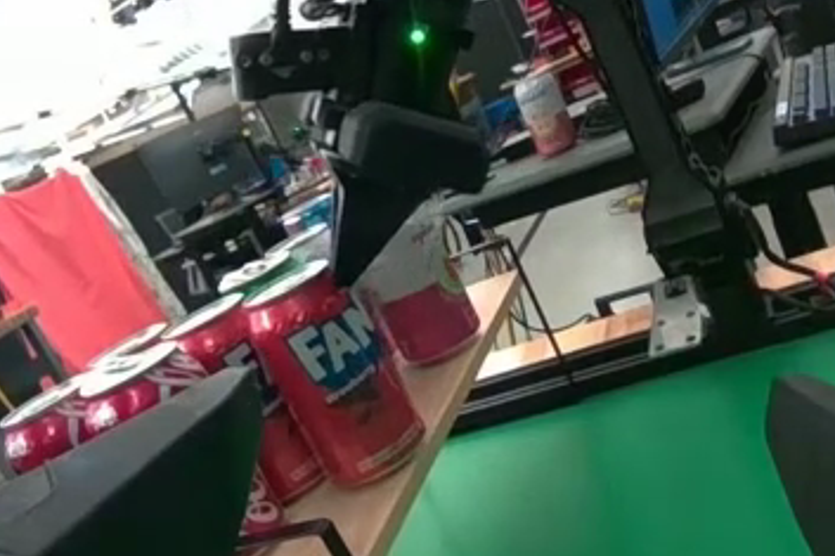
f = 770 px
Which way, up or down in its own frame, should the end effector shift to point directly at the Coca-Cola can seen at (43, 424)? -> You'd move down.
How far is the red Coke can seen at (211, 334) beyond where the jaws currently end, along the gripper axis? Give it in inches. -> 11.8 in or so.
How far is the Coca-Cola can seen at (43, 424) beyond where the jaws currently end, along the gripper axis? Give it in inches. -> 10.0 in or so.
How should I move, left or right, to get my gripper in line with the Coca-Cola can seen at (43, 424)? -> The answer is left.
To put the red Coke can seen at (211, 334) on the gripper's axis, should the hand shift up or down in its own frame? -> Move the gripper down.
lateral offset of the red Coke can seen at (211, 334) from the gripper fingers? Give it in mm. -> Close to 145 mm left.
